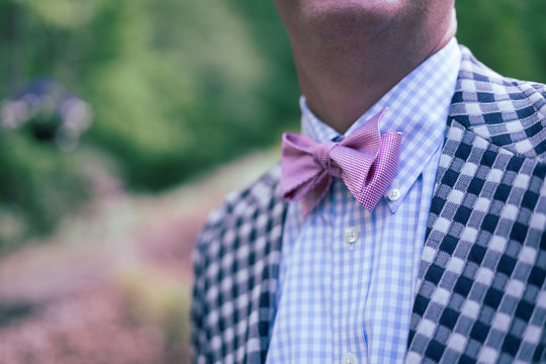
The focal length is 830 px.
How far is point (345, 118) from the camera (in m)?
0.746
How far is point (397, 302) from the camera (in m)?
0.658
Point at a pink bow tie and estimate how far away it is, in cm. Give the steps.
Position in the image: (342, 162)
Endpoints: (281, 176), (398, 154)
Apparent size = √((398 - 281)² + (176 - 154)²) = 119 px
Actual size ≈ 10.3 cm
Distance = focal length × actual size / apparent size = 830 × 10.3 / 119 = 71.8 cm
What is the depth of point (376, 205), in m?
0.705
